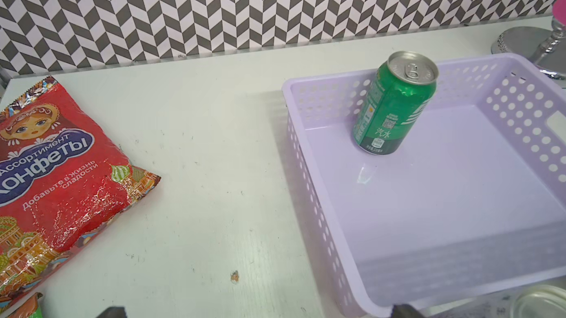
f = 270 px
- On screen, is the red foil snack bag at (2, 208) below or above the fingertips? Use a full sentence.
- In the image, the red foil snack bag at (2, 208) is above the fingertips.
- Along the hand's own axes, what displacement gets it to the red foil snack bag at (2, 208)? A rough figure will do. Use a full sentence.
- Go 26 centimetres to the left, 9 centimetres down and 18 centimetres forward.
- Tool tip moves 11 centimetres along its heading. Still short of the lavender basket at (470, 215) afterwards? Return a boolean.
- True
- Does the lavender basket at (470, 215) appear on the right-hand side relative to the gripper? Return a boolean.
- True
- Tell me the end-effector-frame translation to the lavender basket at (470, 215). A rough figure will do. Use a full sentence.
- Move the gripper 27 centimetres to the right, 12 centimetres down and 20 centimetres forward.
